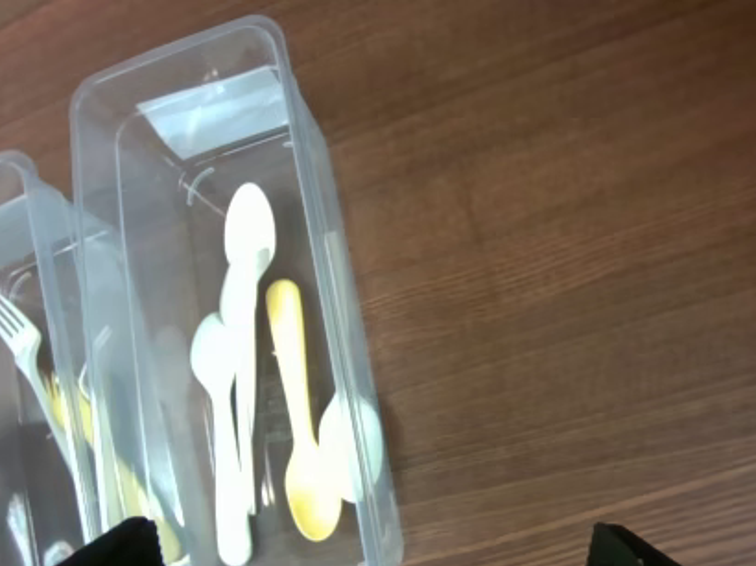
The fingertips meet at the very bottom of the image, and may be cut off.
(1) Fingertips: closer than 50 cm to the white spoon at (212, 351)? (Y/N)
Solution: Y.
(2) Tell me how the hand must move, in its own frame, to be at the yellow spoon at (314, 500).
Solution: 3.5 cm left; 16.3 cm down; 20.3 cm forward.
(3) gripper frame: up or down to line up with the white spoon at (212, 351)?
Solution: Down.
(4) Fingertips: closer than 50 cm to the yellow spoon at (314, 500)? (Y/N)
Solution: Y.
